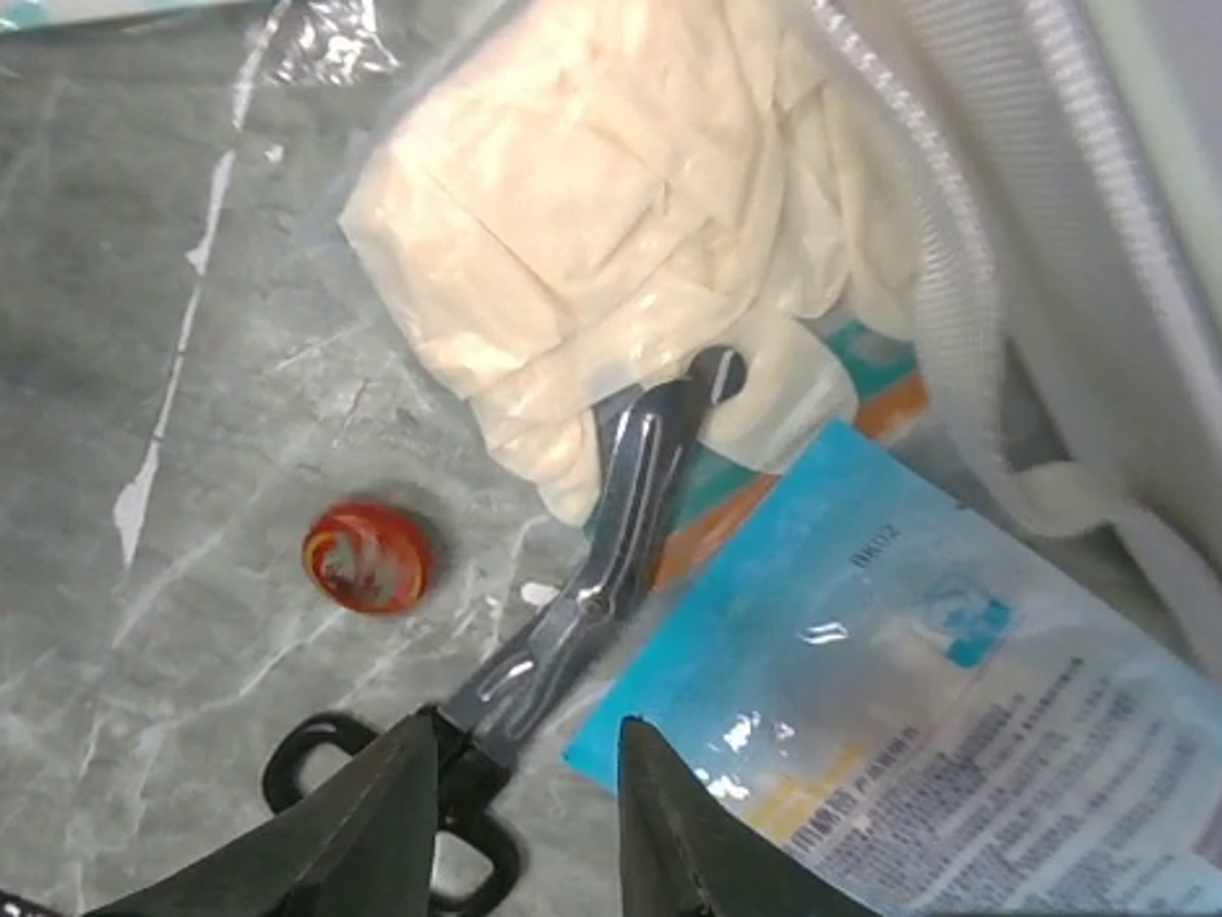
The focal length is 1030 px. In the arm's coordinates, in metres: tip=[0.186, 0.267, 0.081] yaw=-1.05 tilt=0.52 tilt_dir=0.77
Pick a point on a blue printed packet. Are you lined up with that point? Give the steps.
Blue printed packet: at (926, 715)
Where the gripper would land: (586, 586)
Error right in the image ≈ 0.069 m
Error up in the image ≈ -0.021 m
Image right, in the arm's axes = (cos(yaw), sin(yaw)) = (cos(-1.05), sin(-1.05)) = (0.498, -0.867)
Image up, in the arm's axes = (-sin(yaw), cos(yaw)) = (0.867, 0.498)
Move = error right × image right + error up × image up = 0.069 × (0.498, -0.867) + (-0.021) × (0.867, 0.498) = (0.016, -0.070) m
New position = tip + move = (0.186, 0.267) + (0.016, -0.070) = (0.202, 0.197) m
Length of the move = √(0.016² + (-0.070)²) = 0.072 m
Lined up (within 0.02 m)? 0.072 ≥ 0.02, so no
